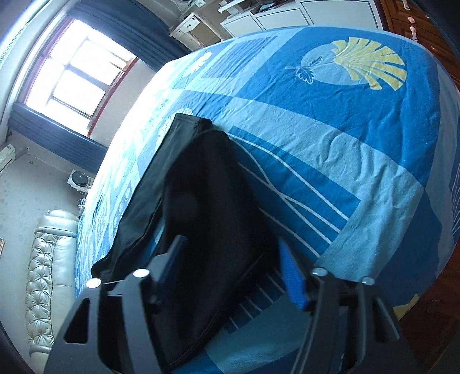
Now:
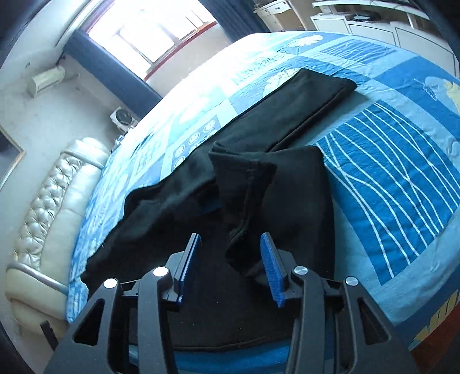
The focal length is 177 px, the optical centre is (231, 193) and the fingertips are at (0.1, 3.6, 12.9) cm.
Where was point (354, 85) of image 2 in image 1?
[207, 122]
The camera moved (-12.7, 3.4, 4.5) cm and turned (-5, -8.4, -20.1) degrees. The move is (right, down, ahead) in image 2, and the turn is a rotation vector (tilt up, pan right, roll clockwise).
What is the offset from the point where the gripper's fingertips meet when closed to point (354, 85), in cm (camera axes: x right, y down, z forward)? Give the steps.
In image 1: (207, 122)
Lens distortion: too large to triangulate
Estimated depth: about 16.0 cm
Right of the camera: about 16.4 cm
Down from the camera: about -14.4 cm
From the fingertips = (right, down, depth) - fingertips = (16.4, -14.4, 16.0) - (0.1, 3.6, 12.9) = (16.3, -18.0, 3.1) cm
Would closing now pinch that exact spot? no
